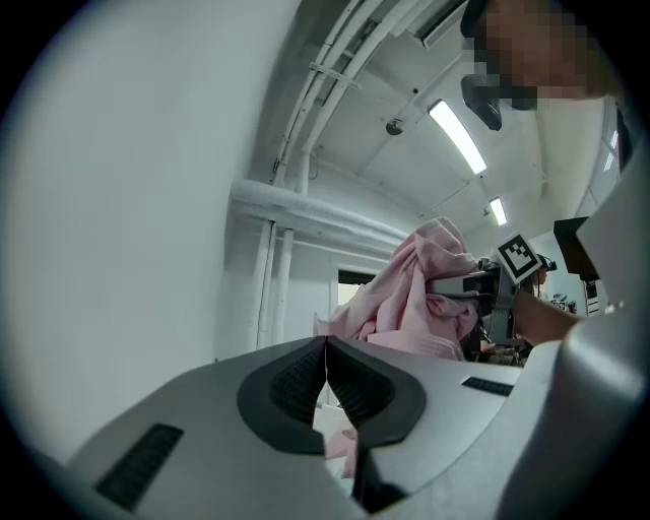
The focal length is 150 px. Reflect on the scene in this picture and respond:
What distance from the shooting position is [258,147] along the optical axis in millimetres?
1407

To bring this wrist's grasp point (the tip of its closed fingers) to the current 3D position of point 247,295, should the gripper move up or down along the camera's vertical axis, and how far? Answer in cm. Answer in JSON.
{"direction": "down", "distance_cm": 23.6}

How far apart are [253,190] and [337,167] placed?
163.3cm

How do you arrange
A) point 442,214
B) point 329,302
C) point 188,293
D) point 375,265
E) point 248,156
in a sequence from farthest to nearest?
point 442,214
point 375,265
point 329,302
point 248,156
point 188,293

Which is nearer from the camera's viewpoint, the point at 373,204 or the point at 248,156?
the point at 248,156

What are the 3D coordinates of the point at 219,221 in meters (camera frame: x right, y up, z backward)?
(-0.692, 0.264, -0.868)

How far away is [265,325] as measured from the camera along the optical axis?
1064 millimetres

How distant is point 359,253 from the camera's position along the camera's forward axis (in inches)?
77.85

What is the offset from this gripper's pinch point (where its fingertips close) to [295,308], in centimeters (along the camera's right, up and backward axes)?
(-30.6, -39.2, -132.0)

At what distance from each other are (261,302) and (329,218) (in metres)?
0.858

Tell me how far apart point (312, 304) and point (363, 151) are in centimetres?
220.5

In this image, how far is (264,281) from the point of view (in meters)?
1.156

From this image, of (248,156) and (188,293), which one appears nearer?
(188,293)

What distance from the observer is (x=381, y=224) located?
145.4cm

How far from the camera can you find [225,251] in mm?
1202

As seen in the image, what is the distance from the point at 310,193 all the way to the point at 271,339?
1.601 m

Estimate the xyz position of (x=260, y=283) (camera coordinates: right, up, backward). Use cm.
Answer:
(-50.6, -16.8, -112.7)

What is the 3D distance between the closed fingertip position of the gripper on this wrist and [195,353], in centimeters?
95.7

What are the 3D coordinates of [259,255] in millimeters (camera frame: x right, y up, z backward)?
(-542, 55, -1191)

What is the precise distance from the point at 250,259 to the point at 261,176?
93.7 centimetres

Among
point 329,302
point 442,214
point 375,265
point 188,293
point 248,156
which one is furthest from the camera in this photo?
point 442,214

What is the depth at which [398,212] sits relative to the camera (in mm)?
2549

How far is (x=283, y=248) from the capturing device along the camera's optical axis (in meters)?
1.325

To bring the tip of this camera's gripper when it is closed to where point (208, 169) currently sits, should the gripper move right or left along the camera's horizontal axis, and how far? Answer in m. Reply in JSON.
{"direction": "left", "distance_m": 0.514}

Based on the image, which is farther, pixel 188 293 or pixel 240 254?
pixel 240 254

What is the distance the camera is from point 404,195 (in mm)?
2691

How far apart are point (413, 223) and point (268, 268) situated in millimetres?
2765
